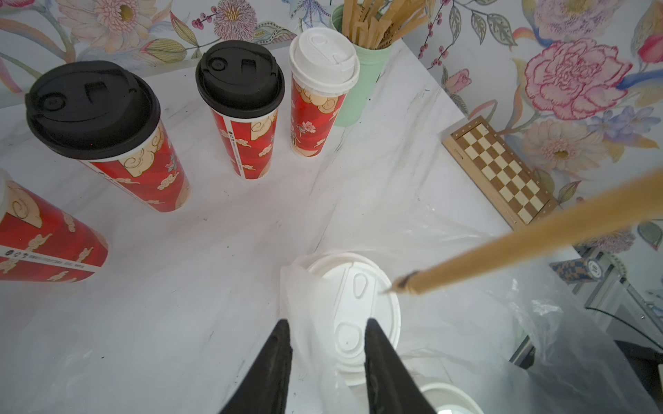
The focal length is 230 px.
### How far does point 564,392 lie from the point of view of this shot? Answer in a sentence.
In camera coordinates, point 564,392 has a depth of 32.7 cm.

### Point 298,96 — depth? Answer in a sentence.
In this image, the depth of point 298,96 is roughly 29.4 cm.

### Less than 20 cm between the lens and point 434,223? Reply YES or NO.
NO

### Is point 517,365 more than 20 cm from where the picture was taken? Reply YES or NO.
YES

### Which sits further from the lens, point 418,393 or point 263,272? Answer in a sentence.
Comparing point 418,393 and point 263,272, the more distant object is point 263,272.

